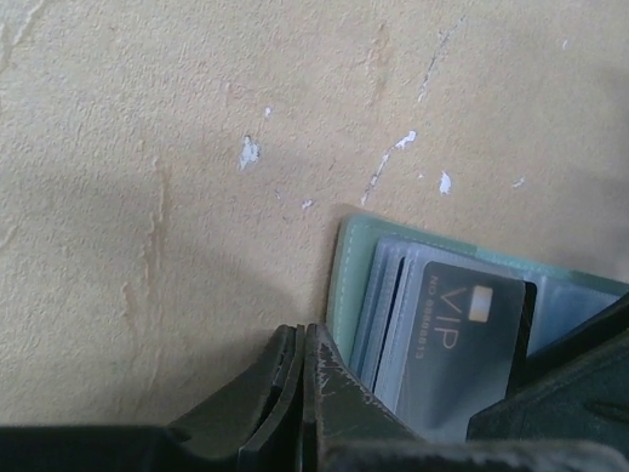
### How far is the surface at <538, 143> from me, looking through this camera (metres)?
0.198 metres.

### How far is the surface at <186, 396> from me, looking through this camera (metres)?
0.141 metres.

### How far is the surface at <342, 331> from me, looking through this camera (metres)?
0.157 metres.

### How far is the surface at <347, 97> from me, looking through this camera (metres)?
0.157 metres.

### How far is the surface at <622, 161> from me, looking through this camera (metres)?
0.225 metres.

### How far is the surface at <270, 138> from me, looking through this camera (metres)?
0.147 metres.

